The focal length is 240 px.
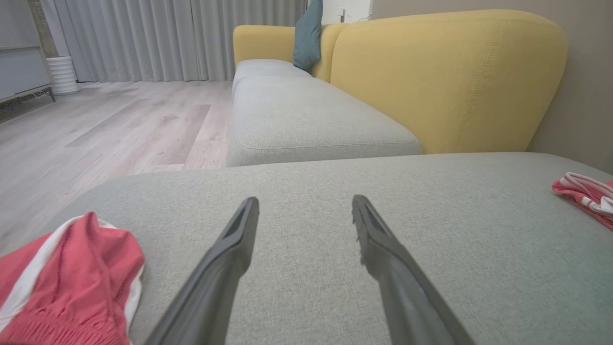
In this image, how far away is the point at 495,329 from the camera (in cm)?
18.7

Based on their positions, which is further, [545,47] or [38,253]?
[545,47]

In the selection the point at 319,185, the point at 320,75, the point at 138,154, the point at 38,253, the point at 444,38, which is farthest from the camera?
the point at 320,75

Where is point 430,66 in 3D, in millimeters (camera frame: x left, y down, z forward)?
(-373, -319, 725)

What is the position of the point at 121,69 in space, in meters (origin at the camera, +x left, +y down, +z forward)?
(2.458, -1.366, 3.120)

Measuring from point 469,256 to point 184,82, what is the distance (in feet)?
12.086

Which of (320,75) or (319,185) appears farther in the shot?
(320,75)

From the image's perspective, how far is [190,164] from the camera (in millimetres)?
1212

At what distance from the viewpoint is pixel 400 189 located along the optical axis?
359 millimetres

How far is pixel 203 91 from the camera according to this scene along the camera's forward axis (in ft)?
9.056

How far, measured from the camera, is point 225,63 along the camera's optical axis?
3.389 metres

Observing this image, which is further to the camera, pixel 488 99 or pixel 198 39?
pixel 198 39

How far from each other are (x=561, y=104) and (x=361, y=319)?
0.871 m

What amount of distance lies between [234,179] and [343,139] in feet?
1.171

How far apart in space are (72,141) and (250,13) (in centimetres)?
271.3

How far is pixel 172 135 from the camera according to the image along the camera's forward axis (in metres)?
1.529

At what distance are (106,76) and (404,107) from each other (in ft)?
12.848

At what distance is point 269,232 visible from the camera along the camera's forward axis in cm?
27.1

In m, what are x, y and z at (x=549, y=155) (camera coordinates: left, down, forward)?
(-0.625, -0.045, 0.596)

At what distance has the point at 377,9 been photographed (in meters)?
1.595

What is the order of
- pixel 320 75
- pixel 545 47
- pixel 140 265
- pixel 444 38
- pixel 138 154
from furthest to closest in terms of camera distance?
pixel 320 75 > pixel 138 154 > pixel 444 38 > pixel 545 47 > pixel 140 265

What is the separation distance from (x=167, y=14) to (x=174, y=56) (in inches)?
19.01

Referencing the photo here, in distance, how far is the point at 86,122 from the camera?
1.692 metres
